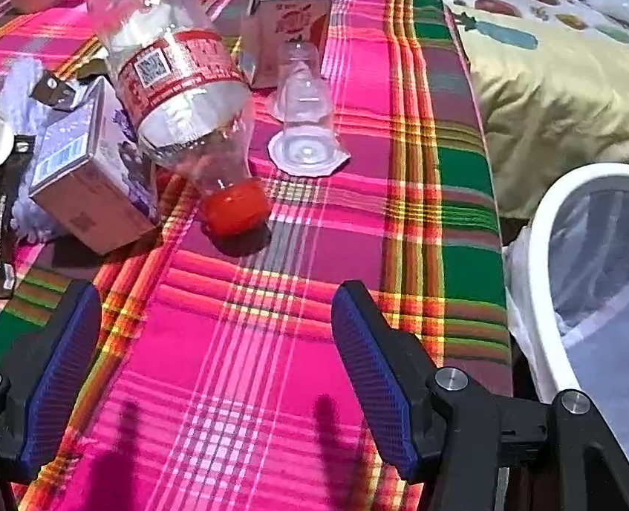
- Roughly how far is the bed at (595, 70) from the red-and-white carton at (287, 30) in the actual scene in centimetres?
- 54.8 cm
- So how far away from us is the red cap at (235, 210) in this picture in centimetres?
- 19.8 cm
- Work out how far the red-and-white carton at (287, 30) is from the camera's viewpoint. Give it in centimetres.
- 26.7 cm
